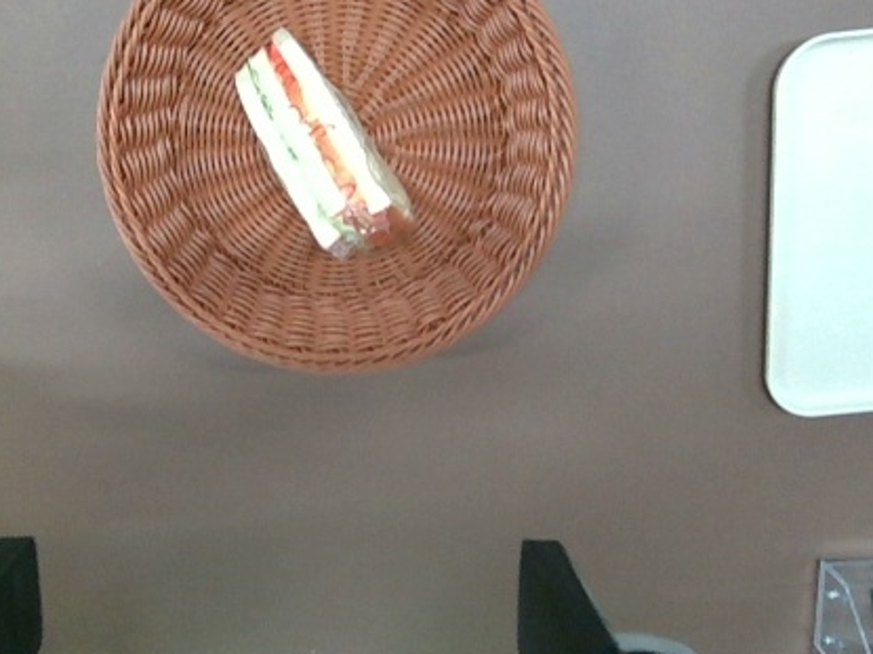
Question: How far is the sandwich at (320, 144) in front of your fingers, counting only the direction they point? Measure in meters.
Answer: 0.312

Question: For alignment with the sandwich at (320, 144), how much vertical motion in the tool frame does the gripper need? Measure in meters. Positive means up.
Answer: +0.084

